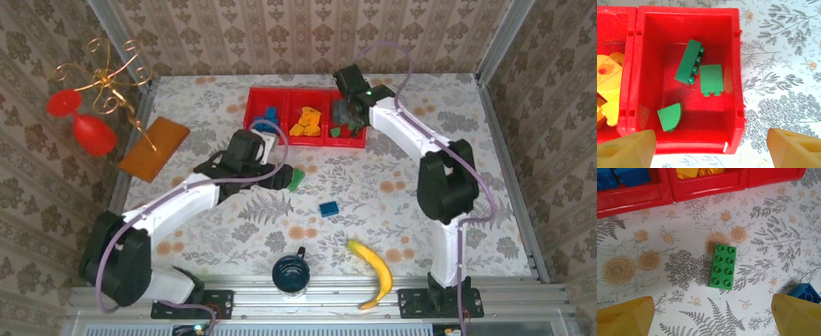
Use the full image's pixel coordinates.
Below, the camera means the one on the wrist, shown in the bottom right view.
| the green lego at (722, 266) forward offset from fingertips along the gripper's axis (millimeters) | 96 |
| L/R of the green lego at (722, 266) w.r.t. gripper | right |
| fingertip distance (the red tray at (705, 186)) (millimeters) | 169 |
